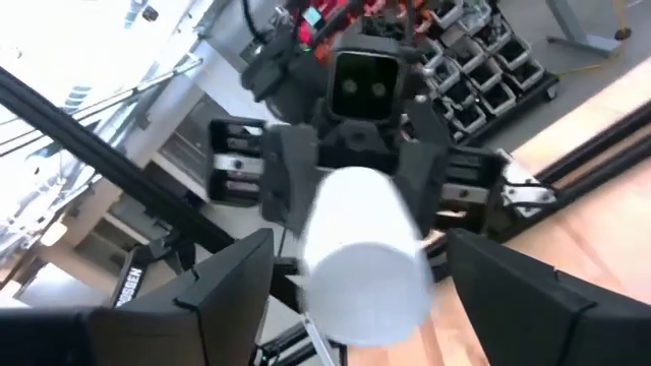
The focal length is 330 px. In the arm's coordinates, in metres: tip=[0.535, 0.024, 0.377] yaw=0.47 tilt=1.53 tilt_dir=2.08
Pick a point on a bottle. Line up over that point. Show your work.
Bottle: pixel (361, 255)
Spot straight below the gripper: (358, 241)
Gap right in the image ≈ 0.007 m
Gap up in the image ≈ -0.024 m
Image right, in the arm's axes = (cos(yaw), sin(yaw)) = (cos(0.47), sin(0.47)) = (0.892, 0.453)
Image up, in the arm's axes = (-sin(yaw), cos(yaw)) = (-0.453, 0.892)
Move = gap right · image right + gap up · image up = 0.007 · (0.892, 0.453) + (-0.024) · (-0.453, 0.892) = (0.017, -0.018) m
New position = tip + move = (0.535, 0.024) + (0.017, -0.018) = (0.552, 0.006) m
Length of the move = √(0.017² + (-0.018)²) = 0.025 m
Lined up before the move (within 0.02 m)? 0.025 ≥ 0.02, so no
